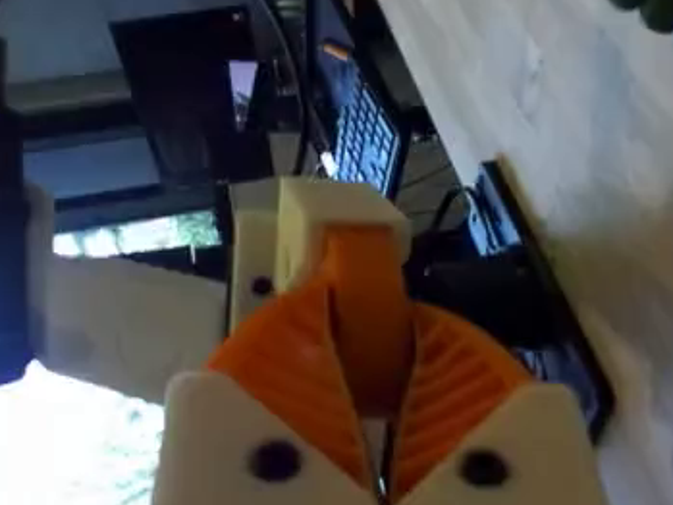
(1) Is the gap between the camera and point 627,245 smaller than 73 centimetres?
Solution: yes
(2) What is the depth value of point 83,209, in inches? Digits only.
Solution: 125.3
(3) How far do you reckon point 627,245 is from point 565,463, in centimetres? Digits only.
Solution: 22.4
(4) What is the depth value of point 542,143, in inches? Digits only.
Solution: 16.3
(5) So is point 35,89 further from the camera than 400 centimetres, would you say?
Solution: no
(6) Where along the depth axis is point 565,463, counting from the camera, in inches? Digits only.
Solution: 5.4
